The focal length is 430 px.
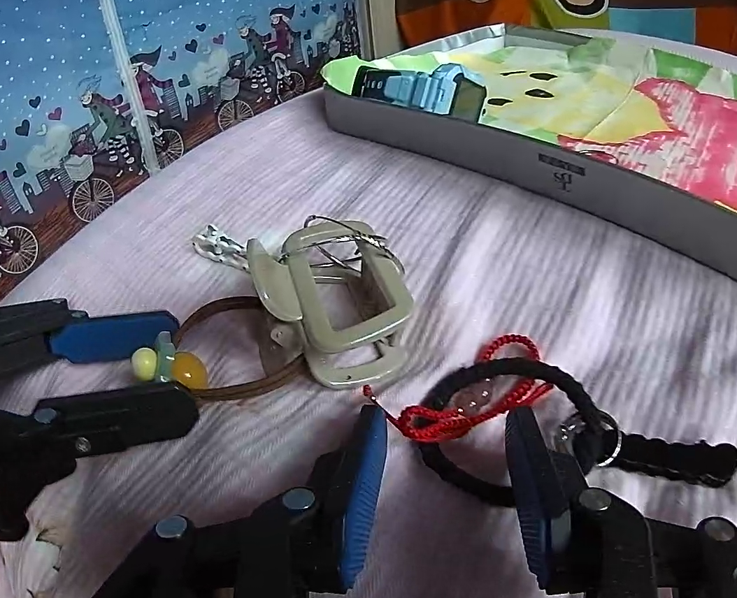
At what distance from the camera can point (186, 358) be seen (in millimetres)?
143

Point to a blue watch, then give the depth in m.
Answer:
(431,93), 0.211 m

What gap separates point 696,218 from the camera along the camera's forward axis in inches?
5.34

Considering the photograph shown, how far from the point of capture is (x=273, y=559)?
0.205ft

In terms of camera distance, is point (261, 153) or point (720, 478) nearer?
point (720, 478)

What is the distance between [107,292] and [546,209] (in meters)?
0.221

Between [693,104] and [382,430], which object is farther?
[693,104]

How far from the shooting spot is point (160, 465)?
4.71 inches

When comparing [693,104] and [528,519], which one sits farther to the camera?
[693,104]

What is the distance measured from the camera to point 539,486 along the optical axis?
76 mm

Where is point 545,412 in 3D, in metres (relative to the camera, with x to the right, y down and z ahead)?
(0.057, 0.037, 0.127)

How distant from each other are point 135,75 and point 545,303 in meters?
0.856

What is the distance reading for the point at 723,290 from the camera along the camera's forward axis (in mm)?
135

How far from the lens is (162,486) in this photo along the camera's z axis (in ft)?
0.374

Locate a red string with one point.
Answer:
(438, 419)

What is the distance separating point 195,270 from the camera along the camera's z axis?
19.4 centimetres

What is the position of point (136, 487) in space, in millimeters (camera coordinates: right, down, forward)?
(-77, 58, 115)

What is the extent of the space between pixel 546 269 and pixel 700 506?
11.1 cm

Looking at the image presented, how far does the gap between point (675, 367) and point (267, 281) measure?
0.144 meters
